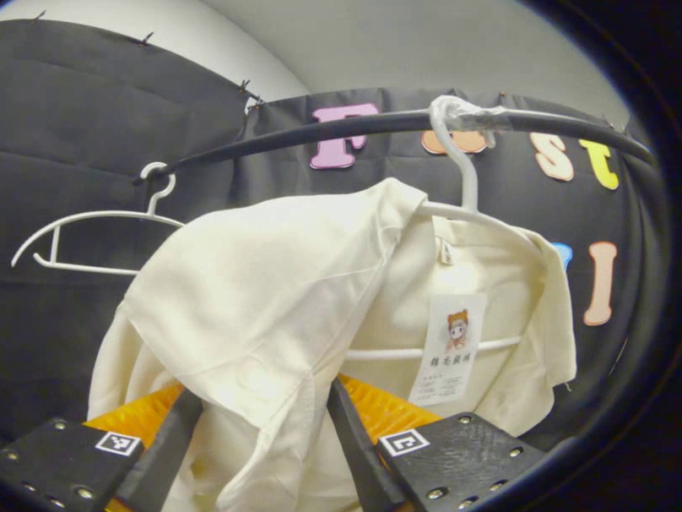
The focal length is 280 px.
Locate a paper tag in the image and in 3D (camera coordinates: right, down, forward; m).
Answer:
[448,348], at (0.080, 0.072, 0.171)

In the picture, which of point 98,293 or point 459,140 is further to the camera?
point 459,140

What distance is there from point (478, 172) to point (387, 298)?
37.34 inches

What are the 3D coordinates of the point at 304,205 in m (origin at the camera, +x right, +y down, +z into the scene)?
(-0.015, -0.025, 0.114)

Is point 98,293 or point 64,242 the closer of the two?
point 64,242

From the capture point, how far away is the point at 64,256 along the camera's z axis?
0.44 meters

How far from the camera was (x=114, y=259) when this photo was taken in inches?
23.87

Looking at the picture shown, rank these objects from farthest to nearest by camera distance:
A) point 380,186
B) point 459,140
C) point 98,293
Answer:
1. point 459,140
2. point 98,293
3. point 380,186

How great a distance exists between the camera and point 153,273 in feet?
0.30

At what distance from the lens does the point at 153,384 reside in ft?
0.33

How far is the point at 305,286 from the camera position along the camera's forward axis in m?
0.10

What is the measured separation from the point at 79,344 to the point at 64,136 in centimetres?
73.1

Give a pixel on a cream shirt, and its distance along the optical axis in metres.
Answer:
[262,302], 0.091 metres

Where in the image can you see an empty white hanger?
(94,234)

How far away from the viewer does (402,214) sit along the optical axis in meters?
0.13

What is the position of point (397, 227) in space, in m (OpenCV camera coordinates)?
(0.028, -0.015, 0.128)

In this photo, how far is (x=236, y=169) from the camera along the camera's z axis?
1.10 meters

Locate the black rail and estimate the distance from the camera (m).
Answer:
(314, 128), 0.211 m

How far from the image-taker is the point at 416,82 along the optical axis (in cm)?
233.0

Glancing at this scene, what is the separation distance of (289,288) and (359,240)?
3.6cm

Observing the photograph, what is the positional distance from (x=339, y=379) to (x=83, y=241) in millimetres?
814
